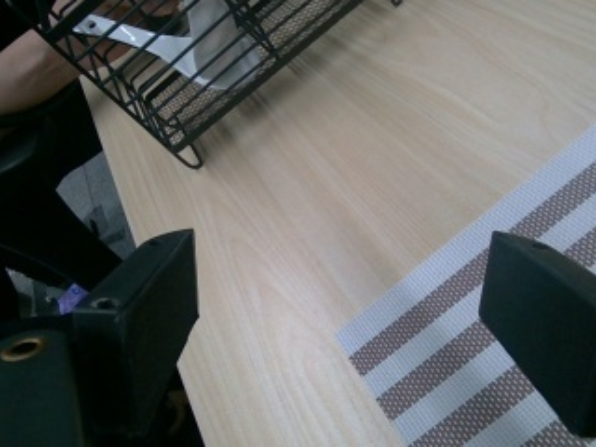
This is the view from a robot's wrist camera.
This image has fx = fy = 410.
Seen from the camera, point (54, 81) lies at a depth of 390 millimeters.
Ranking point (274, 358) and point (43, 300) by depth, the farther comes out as point (43, 300).
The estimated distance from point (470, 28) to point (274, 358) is 235 millimeters.
